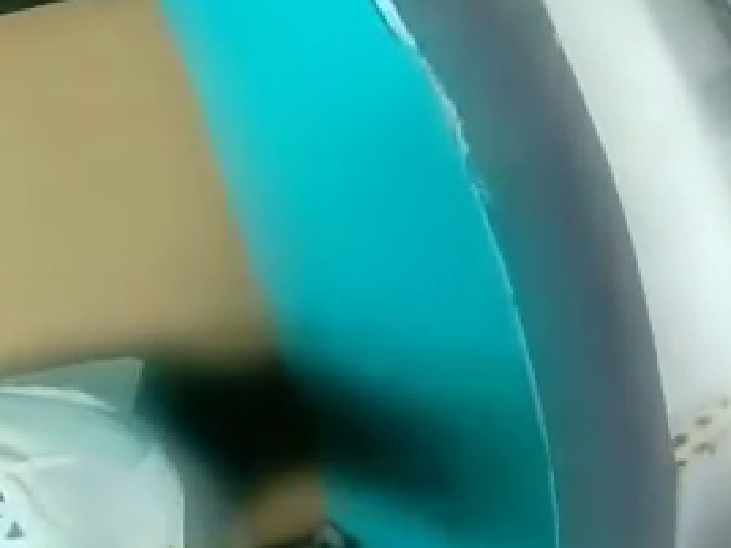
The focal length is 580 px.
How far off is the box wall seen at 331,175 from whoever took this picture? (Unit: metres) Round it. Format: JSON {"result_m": 0.15}
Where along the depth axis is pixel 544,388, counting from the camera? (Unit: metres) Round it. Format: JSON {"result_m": 0.30}
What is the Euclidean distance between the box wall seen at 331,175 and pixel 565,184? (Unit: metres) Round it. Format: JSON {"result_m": 0.22}
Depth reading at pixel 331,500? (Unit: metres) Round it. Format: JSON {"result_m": 0.23}
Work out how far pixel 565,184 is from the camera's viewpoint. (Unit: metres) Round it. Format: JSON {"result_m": 0.33}
